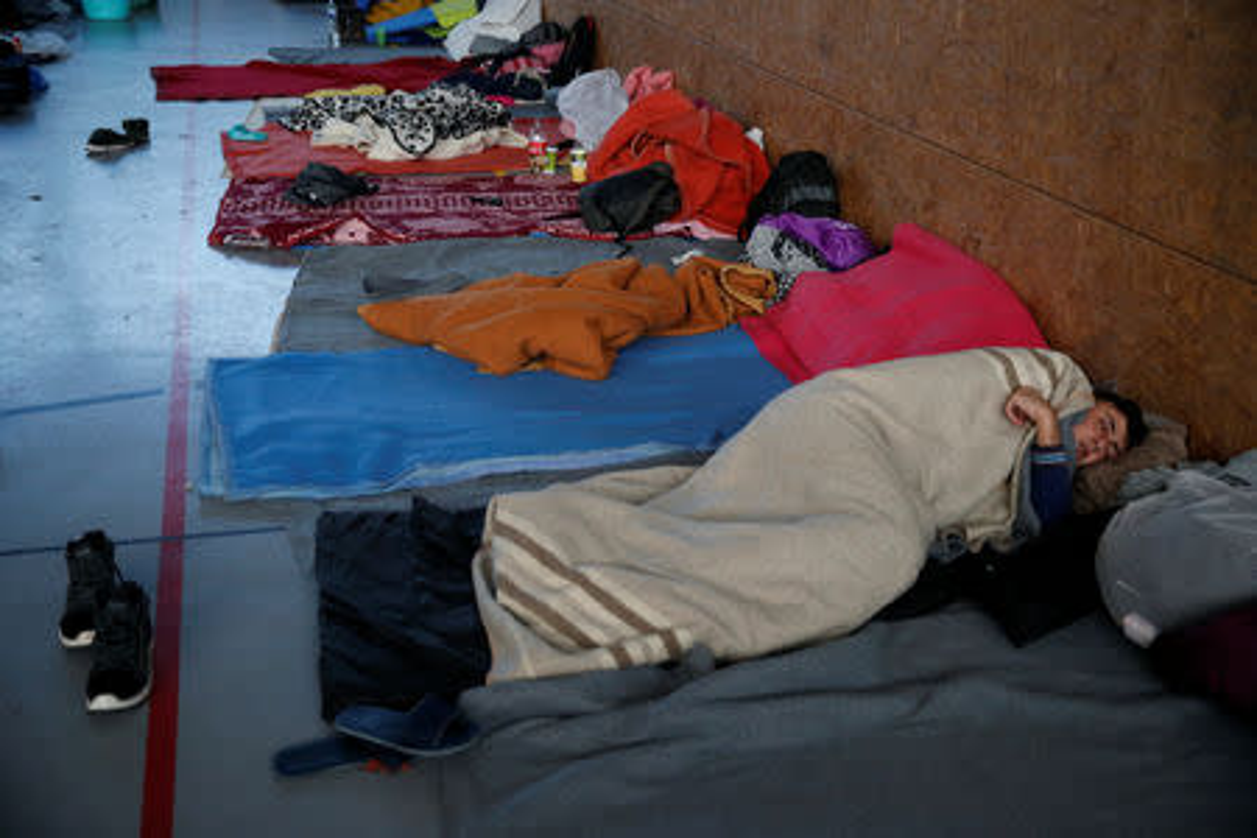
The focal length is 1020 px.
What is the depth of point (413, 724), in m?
1.595
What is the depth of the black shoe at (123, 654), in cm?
178.0
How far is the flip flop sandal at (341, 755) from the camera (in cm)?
164.4
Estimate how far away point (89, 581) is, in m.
1.889
